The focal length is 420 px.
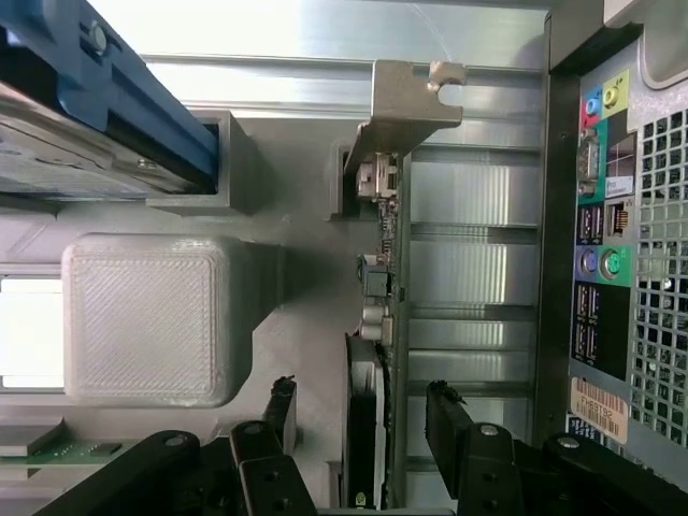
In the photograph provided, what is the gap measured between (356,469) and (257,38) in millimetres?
199

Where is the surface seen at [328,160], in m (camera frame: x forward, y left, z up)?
(0.206, 0.007, 0.050)

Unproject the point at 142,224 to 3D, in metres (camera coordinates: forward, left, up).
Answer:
(0.202, 0.096, 0.019)

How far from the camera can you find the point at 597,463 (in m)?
0.087

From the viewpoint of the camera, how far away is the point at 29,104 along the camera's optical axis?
0.073 meters

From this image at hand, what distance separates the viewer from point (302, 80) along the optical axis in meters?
0.211

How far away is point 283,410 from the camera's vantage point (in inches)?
4.85

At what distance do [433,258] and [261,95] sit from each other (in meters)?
0.119

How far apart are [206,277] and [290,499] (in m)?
0.042

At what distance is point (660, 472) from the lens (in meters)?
0.146

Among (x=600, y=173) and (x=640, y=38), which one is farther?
(x=600, y=173)

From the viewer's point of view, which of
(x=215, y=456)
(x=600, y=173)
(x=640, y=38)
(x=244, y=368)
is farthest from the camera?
(x=600, y=173)

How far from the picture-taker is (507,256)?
0.216 m

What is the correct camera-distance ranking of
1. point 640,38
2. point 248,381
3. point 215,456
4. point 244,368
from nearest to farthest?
point 244,368 < point 215,456 < point 640,38 < point 248,381

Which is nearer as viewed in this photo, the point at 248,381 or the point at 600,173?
the point at 600,173

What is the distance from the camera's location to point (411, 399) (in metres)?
0.217

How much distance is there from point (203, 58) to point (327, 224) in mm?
104

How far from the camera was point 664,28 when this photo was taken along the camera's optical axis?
0.156 meters

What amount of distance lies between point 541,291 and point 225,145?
0.157 m

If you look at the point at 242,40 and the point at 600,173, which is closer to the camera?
the point at 600,173

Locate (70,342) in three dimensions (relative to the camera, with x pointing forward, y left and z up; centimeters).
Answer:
(6.6, 4.3, -1.3)

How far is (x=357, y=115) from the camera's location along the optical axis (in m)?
0.211
